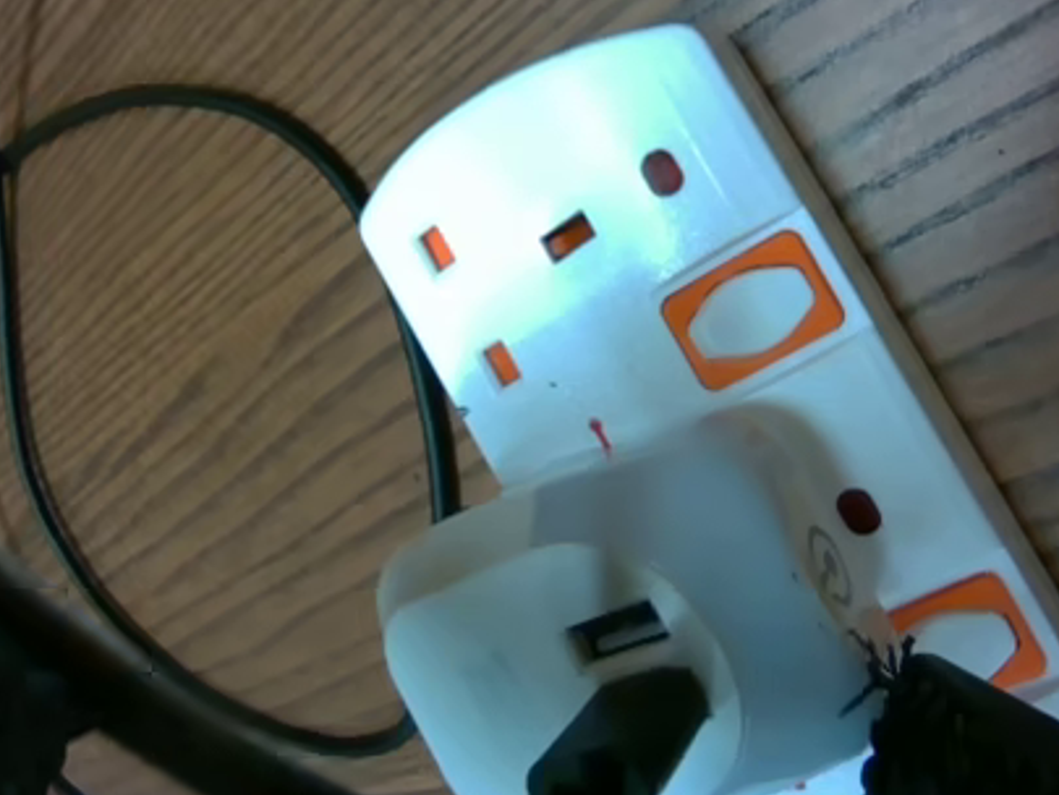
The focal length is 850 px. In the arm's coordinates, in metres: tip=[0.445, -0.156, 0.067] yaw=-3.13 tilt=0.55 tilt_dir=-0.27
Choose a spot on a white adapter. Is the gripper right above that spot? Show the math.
White adapter: pixel (618, 571)
Where the gripper would land: (541, 629)
Error right in the picture ≈ 0.010 m
Error up in the picture ≈ 0.011 m
Picture right, in the arm's axes = (cos(yaw), sin(yaw)) = (cos(-3.13), sin(-3.13)) = (-1.000, -0.012)
Picture up, in the arm's axes = (-sin(yaw), cos(yaw)) = (0.012, -1.000)
Move = error right × picture right + error up × picture up = 0.010 × (-1.000, -0.012) + 0.011 × (0.012, -1.000) = (-0.010, -0.011) m
Target = tip + move = (0.445, -0.156) + (-0.010, -0.011) = (0.435, -0.167) m
Distance to move = √((-0.010)² + (-0.011)²) = 0.015 m
Lined up (within 0.02 m)? 0.015 < 0.02, so yes
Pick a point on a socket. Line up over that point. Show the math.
Socket: pixel (594, 207)
Where the gripper would land: (541, 629)
Error right in the picture ≈ -0.008 m, ignoring height (the point only appears right of the landing spot because of the viewpoint)
Error up in the picture ≈ 0.050 m
Picture right, in the arm's axes = (cos(yaw), sin(yaw)) = (cos(-3.13), sin(-3.13)) = (-1.000, -0.012)
Picture up, in the arm's axes = (-sin(yaw), cos(yaw)) = (0.012, -1.000)
Move = error right × picture right + error up × picture up = -0.008 × (-1.000, -0.012) + 0.050 × (0.012, -1.000) = (0.009, -0.050) m
Target = tip + move = (0.445, -0.156) + (0.009, -0.050) = (0.454, -0.206) m
Distance to move = √(0.009² + (-0.050)²) = 0.051 m
Lined up to begin with (within 0.02 m)? 0.051 ≥ 0.02, so no
